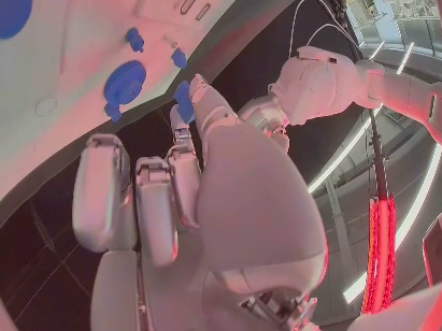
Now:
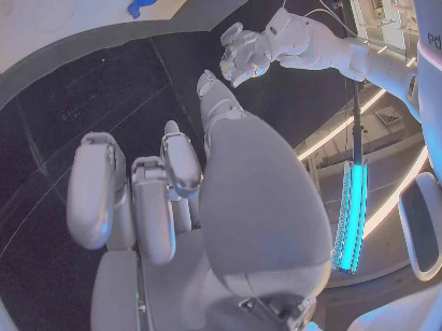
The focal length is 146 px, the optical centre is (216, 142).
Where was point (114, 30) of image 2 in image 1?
[97, 131]
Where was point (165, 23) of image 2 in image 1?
[159, 98]
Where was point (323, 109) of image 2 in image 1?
[336, 133]
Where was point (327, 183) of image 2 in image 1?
[347, 201]
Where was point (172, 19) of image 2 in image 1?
[167, 92]
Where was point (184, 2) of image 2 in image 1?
[177, 73]
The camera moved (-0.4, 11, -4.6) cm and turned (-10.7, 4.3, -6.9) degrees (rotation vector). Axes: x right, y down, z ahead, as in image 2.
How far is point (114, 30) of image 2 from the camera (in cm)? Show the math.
In image 1: (97, 131)
Lens distortion: too large to triangulate
Depth ≈ 22.6 cm
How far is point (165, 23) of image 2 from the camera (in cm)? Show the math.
In image 1: (159, 98)
Lens distortion: too large to triangulate
Depth ≈ 35.6 cm
